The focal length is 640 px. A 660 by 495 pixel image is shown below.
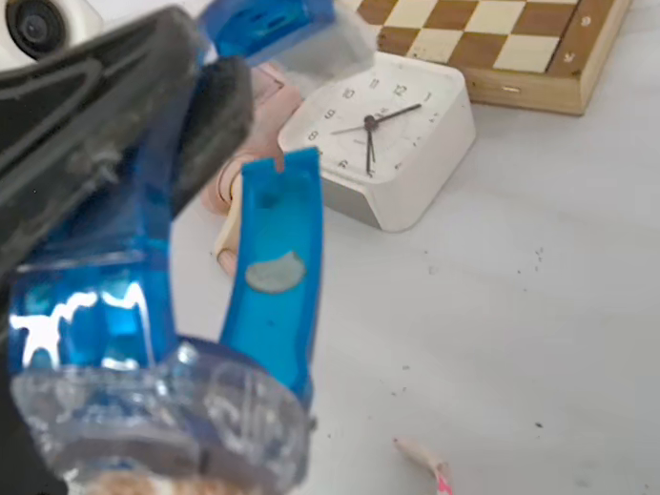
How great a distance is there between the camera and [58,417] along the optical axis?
73 mm

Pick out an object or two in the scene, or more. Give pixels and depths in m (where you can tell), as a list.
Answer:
- translucent blue watch [265,258]
- white alarm clock [378,137]: 0.376 m

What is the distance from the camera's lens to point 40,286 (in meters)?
0.07

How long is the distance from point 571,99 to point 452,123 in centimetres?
6.1

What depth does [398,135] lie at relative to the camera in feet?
1.22

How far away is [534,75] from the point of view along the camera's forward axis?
0.38 metres

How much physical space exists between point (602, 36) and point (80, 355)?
381mm

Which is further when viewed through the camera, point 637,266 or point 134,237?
point 637,266

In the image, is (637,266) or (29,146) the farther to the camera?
(637,266)

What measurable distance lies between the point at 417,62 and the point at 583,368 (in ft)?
0.58

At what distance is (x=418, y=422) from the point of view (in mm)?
325

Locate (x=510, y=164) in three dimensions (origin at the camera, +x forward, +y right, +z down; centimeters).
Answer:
(38.9, 9.2, -4.5)

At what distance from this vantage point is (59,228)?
0.249ft

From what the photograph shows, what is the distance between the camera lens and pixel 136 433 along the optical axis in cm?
7.5

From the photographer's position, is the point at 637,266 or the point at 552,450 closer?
the point at 552,450

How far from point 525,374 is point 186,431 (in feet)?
0.89

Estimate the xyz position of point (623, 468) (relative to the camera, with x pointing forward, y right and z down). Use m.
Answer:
(0.299, 0.107, 0.079)

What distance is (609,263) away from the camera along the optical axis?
0.34 meters
